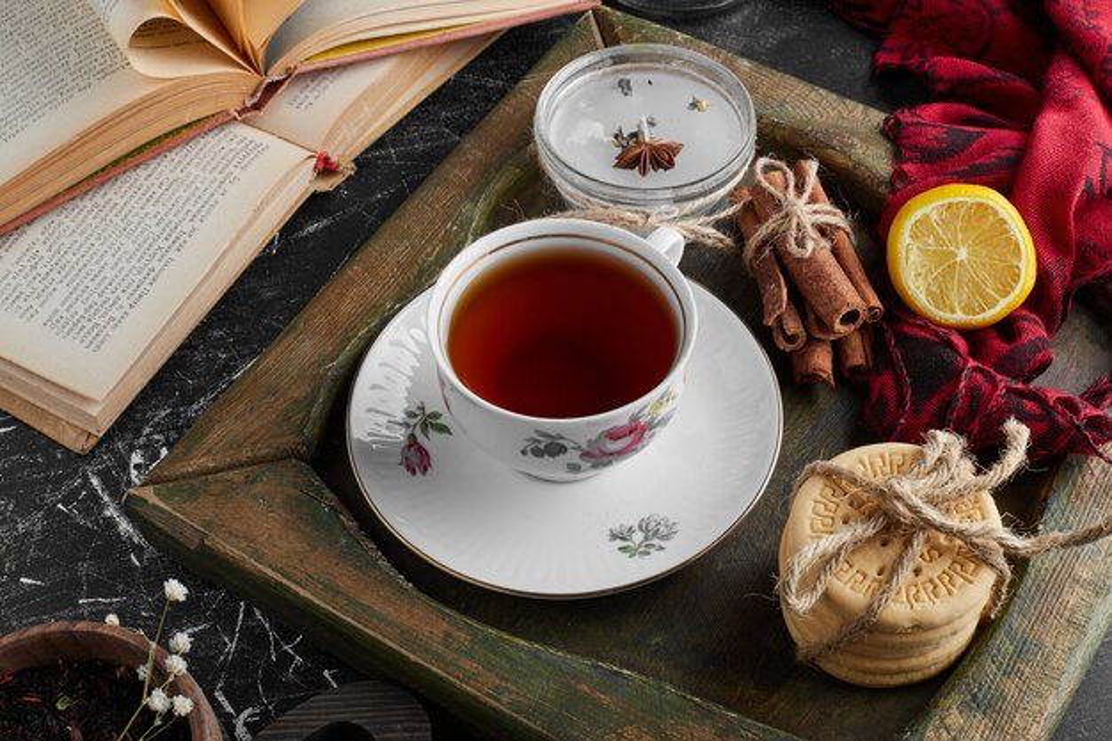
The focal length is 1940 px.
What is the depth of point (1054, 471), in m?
0.664
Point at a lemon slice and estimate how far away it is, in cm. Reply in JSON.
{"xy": [961, 256], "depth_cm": 70.4}
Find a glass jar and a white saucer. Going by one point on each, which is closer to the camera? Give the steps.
Glass jar: pixel (651, 109), depth ≈ 76.8 cm
White saucer: pixel (579, 512), depth ≈ 64.6 cm
Compare the depths: 64.6 < 76.8
Closer to the camera: white saucer
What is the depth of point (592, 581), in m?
0.625
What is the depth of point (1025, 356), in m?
0.692
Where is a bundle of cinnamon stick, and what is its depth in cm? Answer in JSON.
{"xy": [807, 272], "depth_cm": 70.4}
